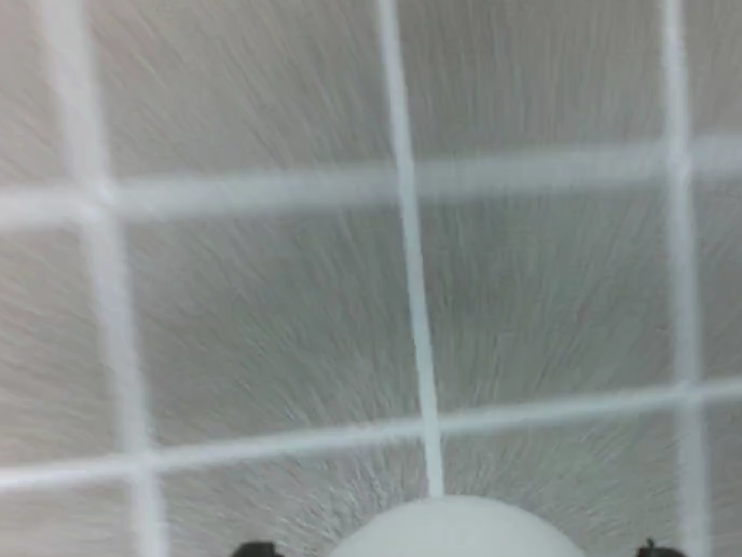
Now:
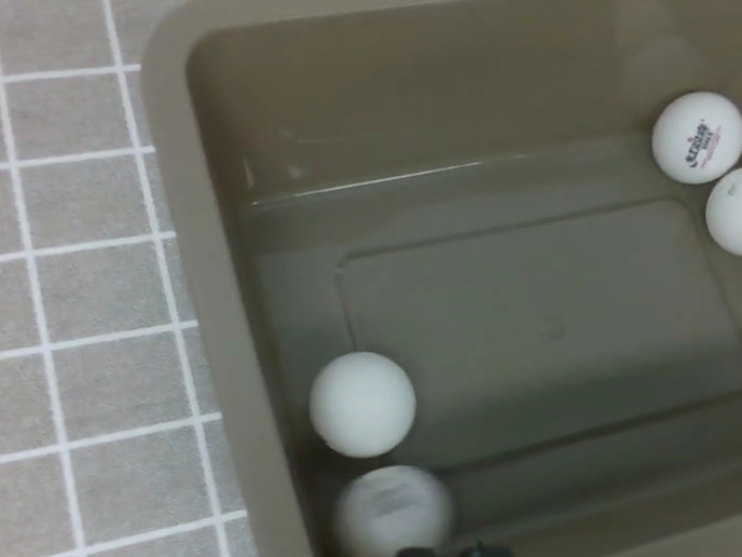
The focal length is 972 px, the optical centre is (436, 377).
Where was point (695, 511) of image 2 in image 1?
out of view
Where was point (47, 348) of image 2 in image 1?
[434, 425]
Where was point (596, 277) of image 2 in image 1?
out of view
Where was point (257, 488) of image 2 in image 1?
out of view
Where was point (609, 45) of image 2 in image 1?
out of view
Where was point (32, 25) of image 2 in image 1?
out of view
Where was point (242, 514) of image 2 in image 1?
out of view
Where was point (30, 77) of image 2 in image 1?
out of view
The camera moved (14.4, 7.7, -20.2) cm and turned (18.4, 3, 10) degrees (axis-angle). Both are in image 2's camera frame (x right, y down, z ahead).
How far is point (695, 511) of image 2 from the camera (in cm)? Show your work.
Match in image 1: out of view, so can't triangulate
Depth: about 34.0 cm
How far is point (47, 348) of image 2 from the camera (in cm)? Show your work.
Match in image 1: (434, 425)
Lens distortion: small
With the camera's turn undone = (434, 425) rotated by (-18.4, -3, -10) degrees = (419, 757)
Parallax in y = 757 - 348 = 409 px
Pixels from centre = 757 - 377 = 380 px
Depth = (focal length * move down - pixels from centre * move ahead) / parallax = (972 * 7.7 - 380 * (-20.2)) / 409 = (7484.4 - (-7676)) / 409 = 15160.4 / 409 = 37.1 cm
